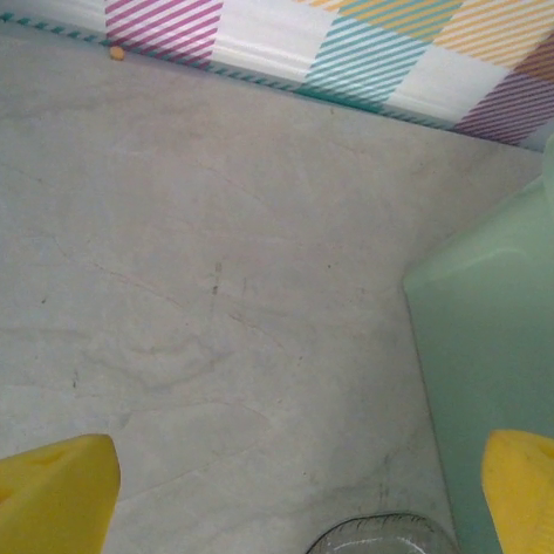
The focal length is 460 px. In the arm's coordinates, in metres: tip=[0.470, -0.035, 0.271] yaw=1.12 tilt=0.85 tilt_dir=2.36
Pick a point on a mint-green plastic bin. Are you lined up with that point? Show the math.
Mint-green plastic bin: pixel (542, 309)
Spot straight below the gripper: (172, 449)
Gap right in the picture ≈ 0.181 m
Gap up in the picture ≈ 0.072 m
Picture right, in the arm's axes = (cos(yaw), sin(yaw)) = (cos(1.12), sin(1.12)) = (0.436, 0.900)
Picture up, in the arm's axes = (-sin(yaw), cos(yaw)) = (-0.900, 0.436)
Move = gap right × picture right + gap up × picture up = 0.181 × (0.436, 0.900) + 0.072 × (-0.900, 0.436) = (0.014, 0.194) m
New position = tip + move = (0.470, -0.035) + (0.014, 0.194) = (0.484, 0.159) m
Length of the move = √(0.014² + 0.194²) = 0.195 m
Lined up (within 0.02 m)? 0.195 ≥ 0.02, so no
